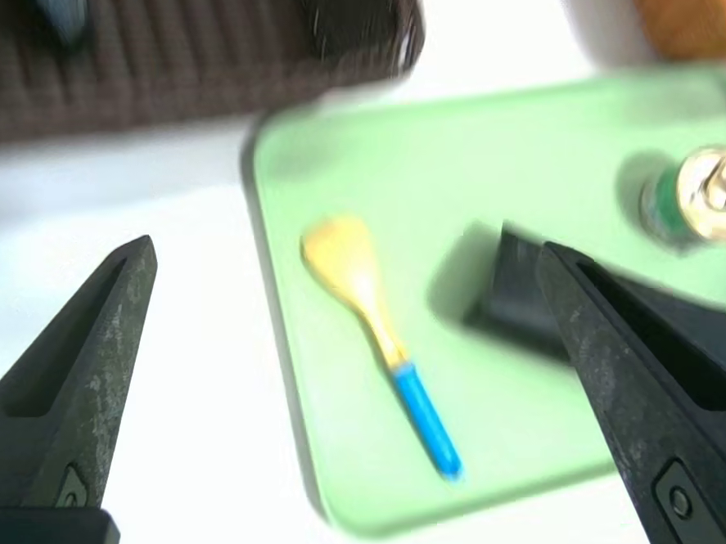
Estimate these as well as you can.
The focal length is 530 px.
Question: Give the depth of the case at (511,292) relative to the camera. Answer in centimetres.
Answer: 31.9 cm

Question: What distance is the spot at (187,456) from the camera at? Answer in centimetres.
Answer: 29.6 cm

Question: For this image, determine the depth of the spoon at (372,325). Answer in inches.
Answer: 12.9 in

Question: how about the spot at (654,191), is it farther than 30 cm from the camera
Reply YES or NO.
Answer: YES

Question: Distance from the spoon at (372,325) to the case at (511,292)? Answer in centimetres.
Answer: 8.4 cm

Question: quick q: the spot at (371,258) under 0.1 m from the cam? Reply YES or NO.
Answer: NO

